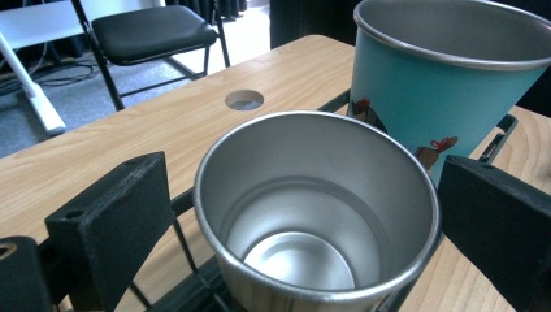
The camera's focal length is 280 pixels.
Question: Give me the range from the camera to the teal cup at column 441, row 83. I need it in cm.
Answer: ~10.5 centimeters

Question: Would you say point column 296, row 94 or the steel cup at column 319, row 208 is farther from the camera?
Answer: point column 296, row 94

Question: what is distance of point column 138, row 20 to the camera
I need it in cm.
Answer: ~101.2 centimeters

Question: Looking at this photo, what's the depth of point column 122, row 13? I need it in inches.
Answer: ~41.7 inches

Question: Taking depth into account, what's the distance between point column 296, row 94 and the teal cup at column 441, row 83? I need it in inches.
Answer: ~10.9 inches

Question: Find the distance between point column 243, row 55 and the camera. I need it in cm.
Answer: ~184.1 centimeters

